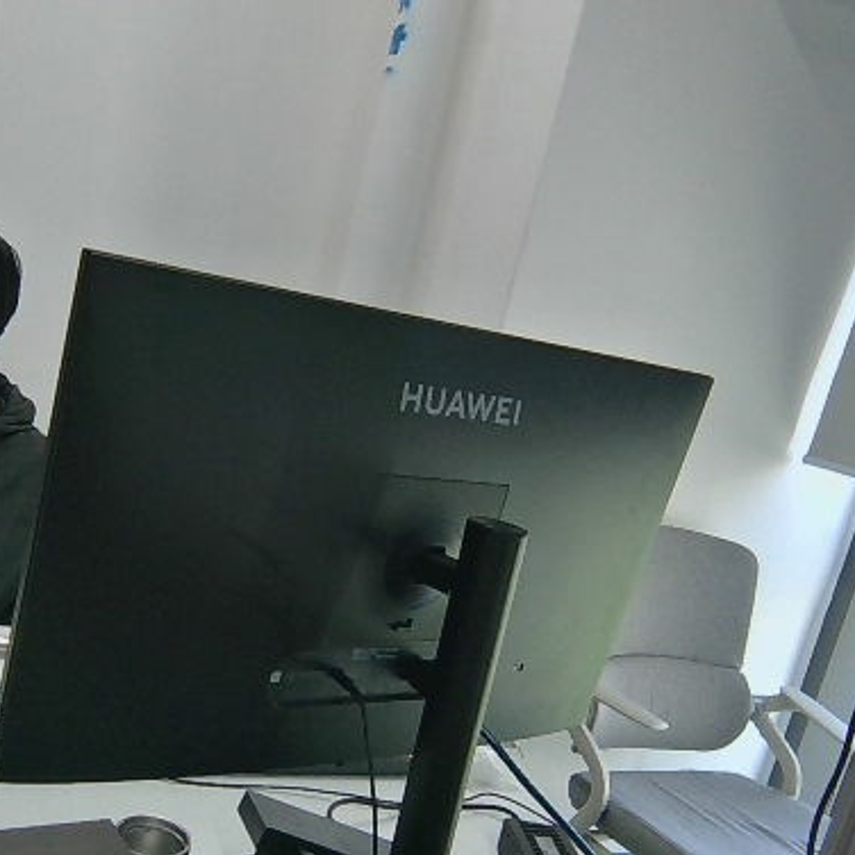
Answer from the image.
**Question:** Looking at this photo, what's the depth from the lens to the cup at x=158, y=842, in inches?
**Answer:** 29.8 inches.

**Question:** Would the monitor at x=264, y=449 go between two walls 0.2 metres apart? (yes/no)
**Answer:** No.

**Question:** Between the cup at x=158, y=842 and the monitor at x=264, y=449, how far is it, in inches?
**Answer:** 12.4 inches.

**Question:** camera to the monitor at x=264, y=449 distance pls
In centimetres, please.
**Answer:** 61.8 centimetres.

